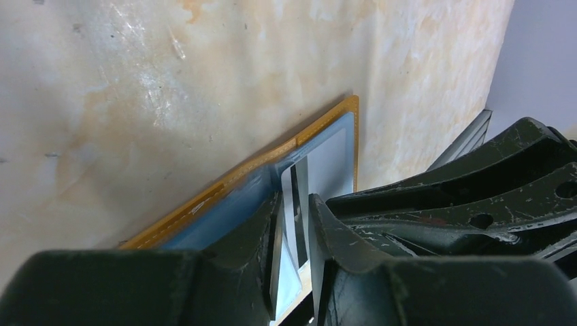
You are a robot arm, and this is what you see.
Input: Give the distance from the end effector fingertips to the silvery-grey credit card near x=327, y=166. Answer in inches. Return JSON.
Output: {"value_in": 1.5}
